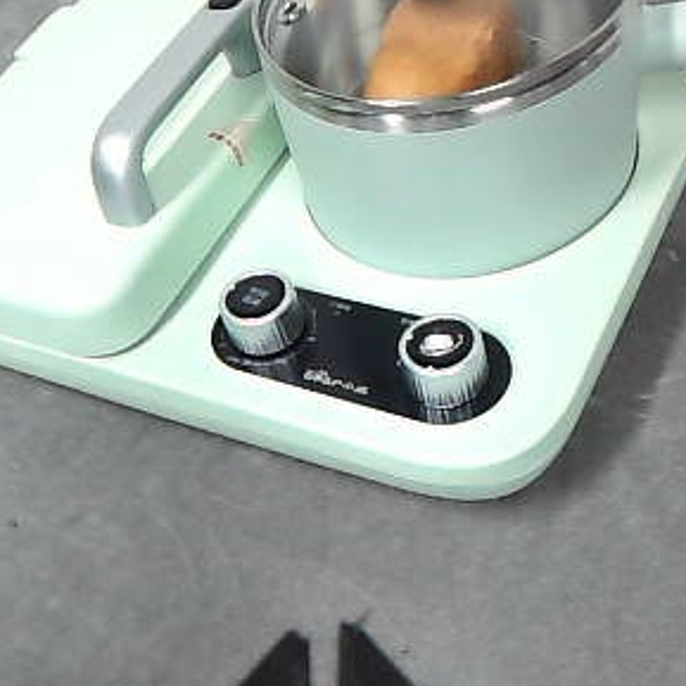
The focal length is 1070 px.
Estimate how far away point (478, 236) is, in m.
0.44
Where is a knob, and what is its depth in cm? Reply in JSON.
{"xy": [445, 359], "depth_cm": 40.9}
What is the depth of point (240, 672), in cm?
42.7
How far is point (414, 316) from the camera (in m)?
0.45
